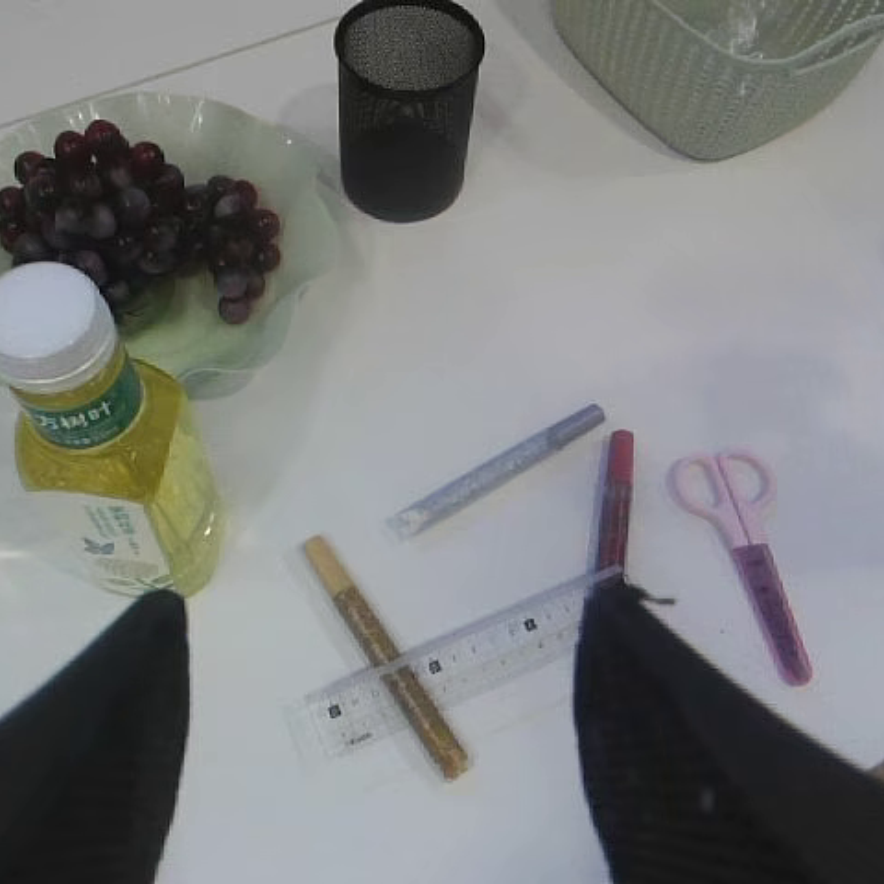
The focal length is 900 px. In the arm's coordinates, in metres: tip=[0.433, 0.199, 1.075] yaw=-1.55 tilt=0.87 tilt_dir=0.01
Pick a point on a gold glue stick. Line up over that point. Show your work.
Gold glue stick: at (383, 652)
Going straight down, the gripper lands at: (361, 830)
Error right in the image ≈ 0.010 m
Error up in the image ≈ 0.076 m
Image right, in the arm's axes = (cos(yaw), sin(yaw)) = (cos(-1.55), sin(-1.55)) = (0.021, -1.000)
Image up, in the arm's axes = (-sin(yaw), cos(yaw)) = (1.000, 0.021)
Move = error right × image right + error up × image up = 0.010 × (0.021, -1.000) + 0.076 × (1.000, 0.021) = (0.076, -0.008) m
Target = tip + move = (0.433, 0.199) + (0.076, -0.008) = (0.509, 0.191) m
Length of the move = √(0.076² + (-0.008)²) = 0.076 m
Lined up to begin with (within 0.02 m)? 0.076 ≥ 0.02, so no
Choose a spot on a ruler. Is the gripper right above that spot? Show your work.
Ruler: at (512, 645)
Going straight down, the gripper lands at: (361, 830)
Error right in the image ≈ 0.072 m
Error up in the image ≈ 0.082 m
Image right, in the arm's axes = (cos(yaw), sin(yaw)) = (cos(-1.55), sin(-1.55)) = (0.021, -1.000)
Image up, in the arm's axes = (-sin(yaw), cos(yaw)) = (1.000, 0.021)
Move = error right × image right + error up × image up = 0.072 × (0.021, -1.000) + 0.082 × (1.000, 0.021) = (0.084, -0.070) m
Target = tip + move = (0.433, 0.199) + (0.084, -0.070) = (0.517, 0.129) m
Length of the move = √(0.084² + (-0.070)²) = 0.109 m
Lined up (within 0.02 m)? 0.109 ≥ 0.02, so no
